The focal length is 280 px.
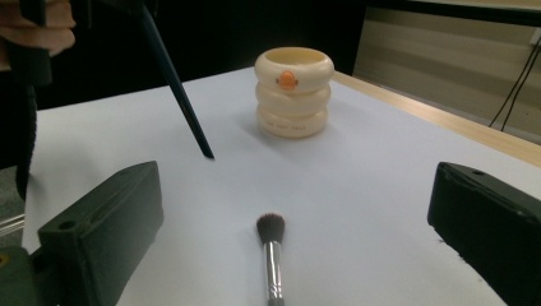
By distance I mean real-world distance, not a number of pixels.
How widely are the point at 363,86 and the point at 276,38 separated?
0.582 metres

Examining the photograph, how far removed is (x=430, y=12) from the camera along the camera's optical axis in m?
1.021

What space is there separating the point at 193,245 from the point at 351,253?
0.134 metres

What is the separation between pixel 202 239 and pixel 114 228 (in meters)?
0.188

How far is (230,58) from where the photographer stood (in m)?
0.967

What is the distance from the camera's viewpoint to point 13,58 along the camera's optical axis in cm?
19.7

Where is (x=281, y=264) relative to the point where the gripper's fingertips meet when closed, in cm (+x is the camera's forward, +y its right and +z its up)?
(10.9, 0.0, -8.1)

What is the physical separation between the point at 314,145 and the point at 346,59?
46.66 inches

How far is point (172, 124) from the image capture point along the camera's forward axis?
41.5 cm

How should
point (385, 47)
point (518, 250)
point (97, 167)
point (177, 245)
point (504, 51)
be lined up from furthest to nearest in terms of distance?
point (385, 47), point (504, 51), point (97, 167), point (177, 245), point (518, 250)

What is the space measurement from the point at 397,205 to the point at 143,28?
259mm

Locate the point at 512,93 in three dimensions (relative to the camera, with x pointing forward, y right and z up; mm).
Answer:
(1173, 1036, 255)

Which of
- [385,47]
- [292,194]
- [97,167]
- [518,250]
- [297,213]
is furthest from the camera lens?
[385,47]

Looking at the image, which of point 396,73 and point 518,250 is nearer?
point 518,250

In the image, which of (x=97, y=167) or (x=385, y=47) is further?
(x=385, y=47)

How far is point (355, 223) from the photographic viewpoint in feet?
0.833

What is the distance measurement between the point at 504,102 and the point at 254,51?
3.652ft

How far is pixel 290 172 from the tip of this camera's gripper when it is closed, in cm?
20.5

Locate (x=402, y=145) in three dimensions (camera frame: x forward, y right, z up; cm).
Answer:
(35.8, 17.2, 1.0)

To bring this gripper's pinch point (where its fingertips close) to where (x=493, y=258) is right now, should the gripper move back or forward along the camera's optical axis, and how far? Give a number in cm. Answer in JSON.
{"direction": "back", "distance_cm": 4.4}

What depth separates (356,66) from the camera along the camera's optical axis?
1.688 m

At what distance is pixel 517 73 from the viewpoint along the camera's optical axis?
1136 millimetres

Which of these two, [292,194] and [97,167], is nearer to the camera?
[292,194]

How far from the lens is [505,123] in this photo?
1.229m

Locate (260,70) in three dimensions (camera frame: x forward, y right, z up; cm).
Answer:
(34.5, -1.1, 10.3)

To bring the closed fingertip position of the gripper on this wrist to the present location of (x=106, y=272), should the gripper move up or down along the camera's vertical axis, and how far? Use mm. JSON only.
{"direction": "down", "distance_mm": 18}

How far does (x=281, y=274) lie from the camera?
0.207 m
